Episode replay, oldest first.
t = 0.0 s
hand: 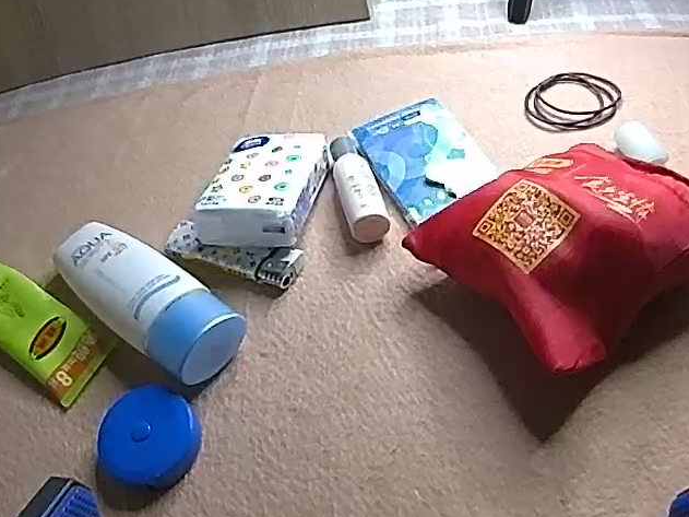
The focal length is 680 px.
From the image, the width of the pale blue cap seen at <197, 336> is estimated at 38 mm.
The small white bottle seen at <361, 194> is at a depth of 344 mm.
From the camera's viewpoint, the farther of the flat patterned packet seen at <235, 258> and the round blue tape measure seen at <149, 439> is the flat patterned packet.
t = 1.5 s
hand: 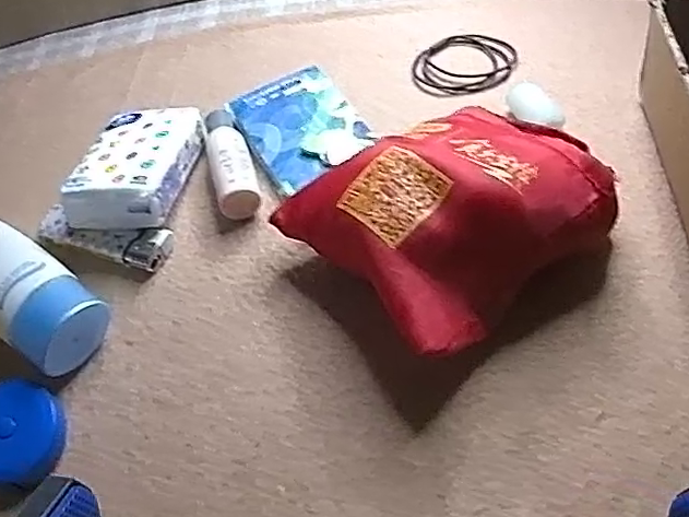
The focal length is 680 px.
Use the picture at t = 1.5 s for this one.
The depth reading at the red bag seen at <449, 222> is 251 mm.
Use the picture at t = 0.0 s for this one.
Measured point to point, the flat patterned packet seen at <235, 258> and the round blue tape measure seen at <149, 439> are 107 mm apart.
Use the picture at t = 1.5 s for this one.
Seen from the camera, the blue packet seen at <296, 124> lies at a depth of 347 mm.
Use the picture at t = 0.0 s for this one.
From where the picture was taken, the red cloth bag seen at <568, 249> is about 269 mm away.
